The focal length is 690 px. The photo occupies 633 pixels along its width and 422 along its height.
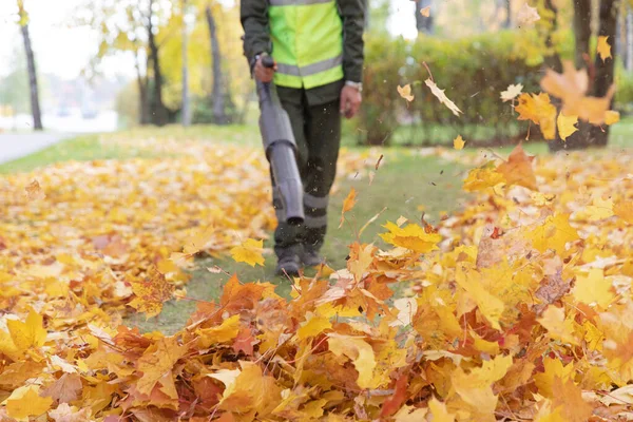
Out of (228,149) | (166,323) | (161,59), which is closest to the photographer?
(166,323)

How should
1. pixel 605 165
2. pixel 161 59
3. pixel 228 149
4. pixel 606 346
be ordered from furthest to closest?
pixel 161 59 → pixel 228 149 → pixel 605 165 → pixel 606 346

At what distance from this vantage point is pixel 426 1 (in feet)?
55.1

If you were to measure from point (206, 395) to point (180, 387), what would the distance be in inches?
3.1

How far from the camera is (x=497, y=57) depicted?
432 inches

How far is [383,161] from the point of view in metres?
8.55

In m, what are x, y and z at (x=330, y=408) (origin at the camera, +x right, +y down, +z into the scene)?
(0.03, 0.48, 1.65)

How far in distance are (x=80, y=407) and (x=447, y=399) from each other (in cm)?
88

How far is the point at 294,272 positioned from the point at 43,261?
141 cm

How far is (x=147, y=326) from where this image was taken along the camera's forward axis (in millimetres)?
2521

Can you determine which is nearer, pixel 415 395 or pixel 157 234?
pixel 415 395

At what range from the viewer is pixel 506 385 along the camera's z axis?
1.57m

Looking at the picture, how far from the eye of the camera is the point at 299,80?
3.12 metres

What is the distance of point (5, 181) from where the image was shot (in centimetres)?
741

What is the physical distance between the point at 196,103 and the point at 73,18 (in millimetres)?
16160

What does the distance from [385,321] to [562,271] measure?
18.7 inches

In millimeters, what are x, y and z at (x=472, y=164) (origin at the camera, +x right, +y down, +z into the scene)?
(1897, -572, 8352)

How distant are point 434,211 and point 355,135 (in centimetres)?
745

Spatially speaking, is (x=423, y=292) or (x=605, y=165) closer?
(x=423, y=292)

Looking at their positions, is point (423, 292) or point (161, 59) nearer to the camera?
point (423, 292)

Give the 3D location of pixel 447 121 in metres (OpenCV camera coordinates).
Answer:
(2.15, -1.46, 11.23)

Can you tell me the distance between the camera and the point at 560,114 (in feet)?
5.85

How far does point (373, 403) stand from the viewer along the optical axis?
155 cm
